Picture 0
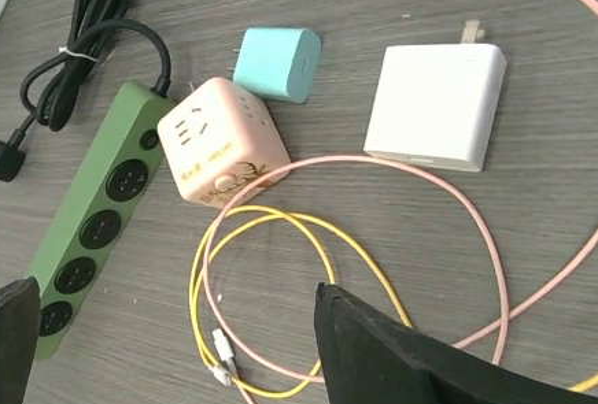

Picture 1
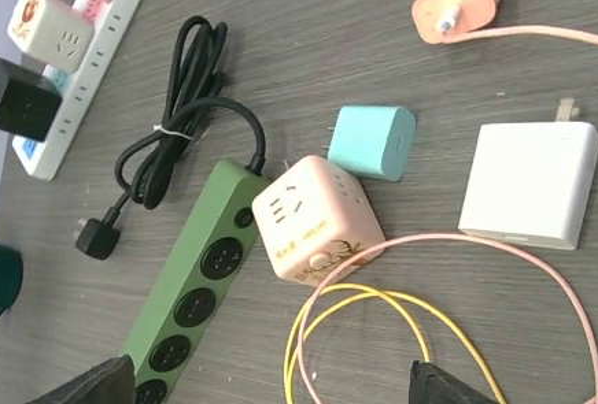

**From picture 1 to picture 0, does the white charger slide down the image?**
No

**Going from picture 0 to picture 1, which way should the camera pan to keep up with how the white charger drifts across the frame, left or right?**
Right

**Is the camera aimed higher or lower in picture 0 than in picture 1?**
Lower

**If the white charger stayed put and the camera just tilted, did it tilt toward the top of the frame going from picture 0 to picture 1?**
Yes

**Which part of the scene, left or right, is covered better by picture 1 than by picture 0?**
Left

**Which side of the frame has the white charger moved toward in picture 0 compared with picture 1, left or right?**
Left

